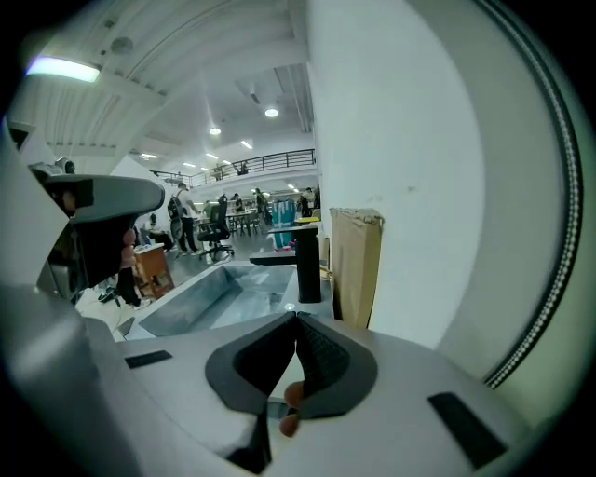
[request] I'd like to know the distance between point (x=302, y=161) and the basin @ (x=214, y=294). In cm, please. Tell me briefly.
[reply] Just about 663.8 cm.
